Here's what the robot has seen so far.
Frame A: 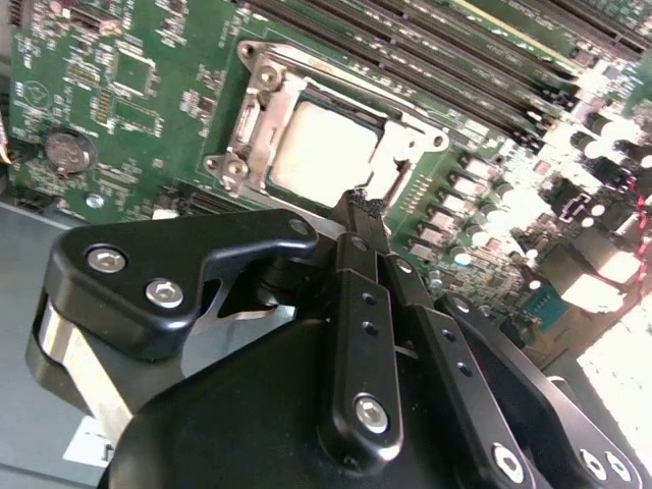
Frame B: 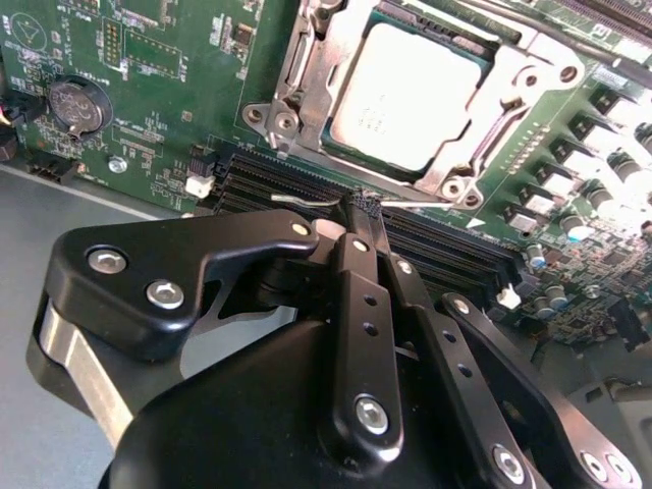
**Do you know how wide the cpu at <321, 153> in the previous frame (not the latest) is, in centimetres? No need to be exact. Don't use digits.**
Four centimetres.

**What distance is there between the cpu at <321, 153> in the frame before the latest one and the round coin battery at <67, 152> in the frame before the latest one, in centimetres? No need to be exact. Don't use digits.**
Twelve centimetres.

